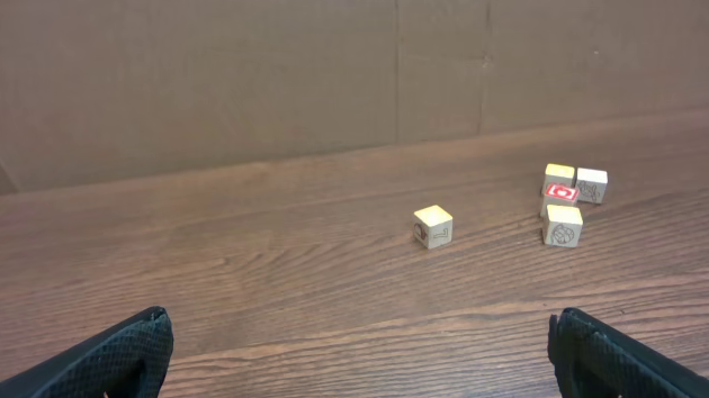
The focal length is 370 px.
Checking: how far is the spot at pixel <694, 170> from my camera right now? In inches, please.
Roughly 18.7 inches.
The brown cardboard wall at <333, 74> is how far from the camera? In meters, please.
About 0.570 meters from the camera.
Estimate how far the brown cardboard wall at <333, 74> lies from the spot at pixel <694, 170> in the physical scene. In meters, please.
Just about 0.516 meters.
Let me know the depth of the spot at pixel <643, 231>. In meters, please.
Looks like 0.378 meters.
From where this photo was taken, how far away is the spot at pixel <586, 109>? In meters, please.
Around 0.644 meters.
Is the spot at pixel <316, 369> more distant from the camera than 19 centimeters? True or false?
true
